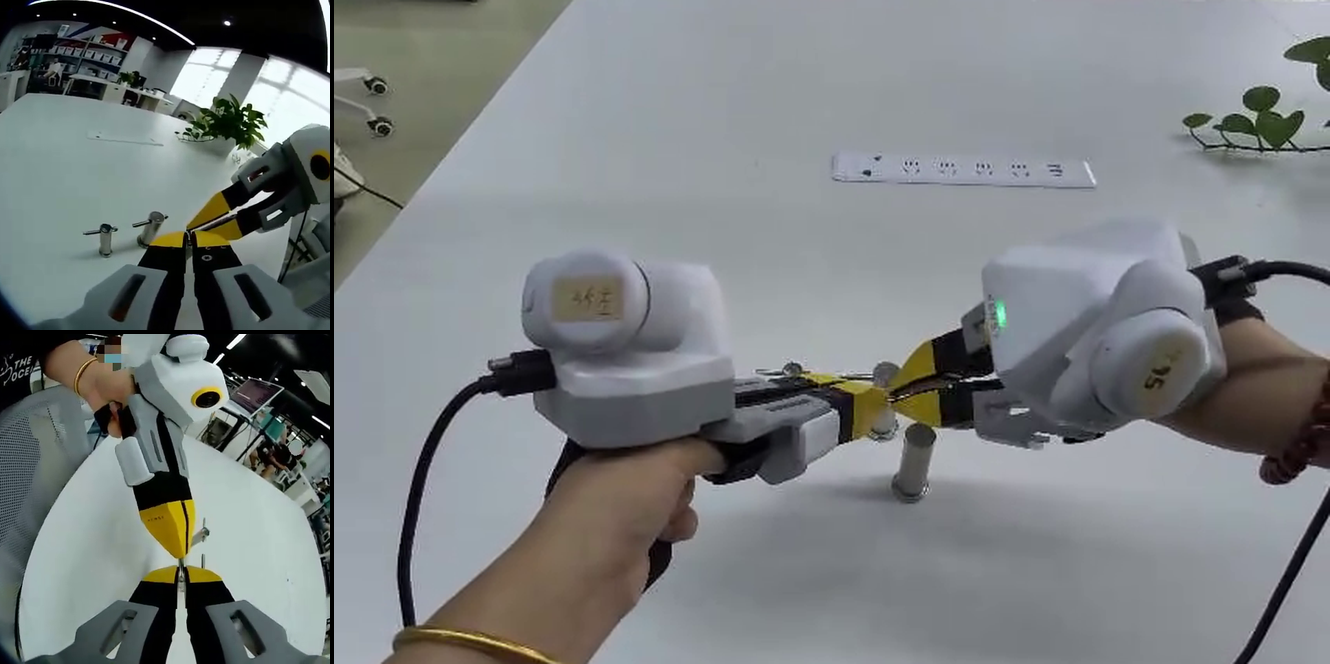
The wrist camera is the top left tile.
Prompt: Tell me the distance between the camera and the spot at pixel column 95, row 68. Round it. Reply in plain English.
Response: It's about 142 inches away.

Prompt: Looking at this photo, what's the depth of the spot at pixel column 93, row 227? Round it. Reply in plain English.
Response: Estimated at 7 inches.

Prompt: Would you say the spot at pixel column 139, row 282 or the cotter pin near column 140, row 223 is farther from the camera? Reply in plain English.
Response: I think the cotter pin near column 140, row 223.

Prompt: From the camera's point of view, is the spot at pixel column 215, row 117 more than 23 inches away? True or false?
Response: true

Prompt: which is nearer, the spot at pixel column 296, row 122 or the spot at pixel column 262, row 104
Reply in plain English.
Response: The spot at pixel column 296, row 122 is in front.

Prompt: For the log: distance between the cotter pin near column 140, row 223 and the spot at pixel column 215, row 117? Round it. Reply in plain English.
Response: About 29 inches.

Prompt: What's the depth to the spot at pixel column 271, row 87? Round it. Reply in plain English.
Response: It's roughly 74 inches from the lens.

